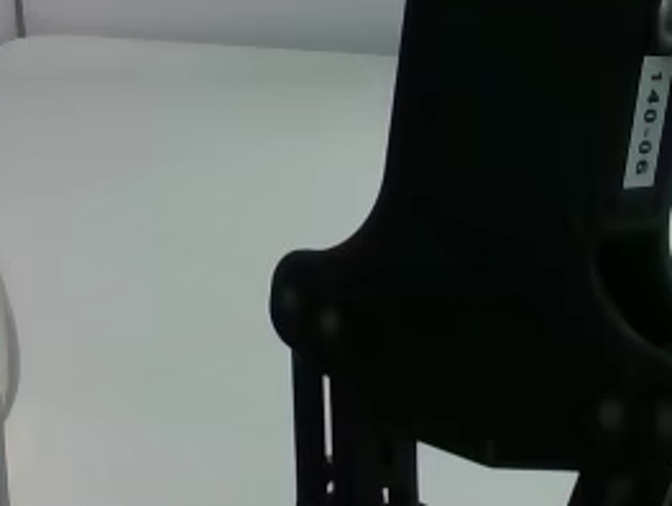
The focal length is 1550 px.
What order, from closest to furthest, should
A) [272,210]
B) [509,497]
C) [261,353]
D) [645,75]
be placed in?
1. [645,75]
2. [509,497]
3. [261,353]
4. [272,210]

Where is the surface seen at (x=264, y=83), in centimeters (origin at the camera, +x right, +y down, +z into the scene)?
(-3.4, -8.2, 75.7)

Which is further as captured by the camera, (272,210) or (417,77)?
(272,210)

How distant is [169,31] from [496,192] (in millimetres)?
625

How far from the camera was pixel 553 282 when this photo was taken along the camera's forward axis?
0.224m

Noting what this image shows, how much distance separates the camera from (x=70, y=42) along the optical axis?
823mm

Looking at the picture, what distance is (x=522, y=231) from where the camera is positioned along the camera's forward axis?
0.225m

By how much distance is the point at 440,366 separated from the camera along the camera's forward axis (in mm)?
235

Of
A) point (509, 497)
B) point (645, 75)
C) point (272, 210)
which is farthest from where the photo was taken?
point (272, 210)

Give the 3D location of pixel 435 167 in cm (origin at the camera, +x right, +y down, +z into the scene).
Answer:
(1.5, -1.3, 23.0)

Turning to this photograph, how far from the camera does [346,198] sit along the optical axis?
2.018ft

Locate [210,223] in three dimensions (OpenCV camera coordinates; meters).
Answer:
(-0.048, -0.011, 0.595)

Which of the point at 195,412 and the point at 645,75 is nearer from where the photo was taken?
the point at 645,75

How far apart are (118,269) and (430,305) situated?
33.5cm

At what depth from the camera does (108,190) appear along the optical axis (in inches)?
24.73

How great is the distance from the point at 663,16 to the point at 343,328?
0.069 meters

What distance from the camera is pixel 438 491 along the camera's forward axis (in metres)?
0.419

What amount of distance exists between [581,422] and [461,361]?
0.81 inches

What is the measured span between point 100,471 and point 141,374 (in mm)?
57

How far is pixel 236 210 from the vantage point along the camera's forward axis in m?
0.606

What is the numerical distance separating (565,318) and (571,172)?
0.069ft

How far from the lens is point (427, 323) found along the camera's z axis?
0.235 m

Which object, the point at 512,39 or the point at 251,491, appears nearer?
the point at 512,39
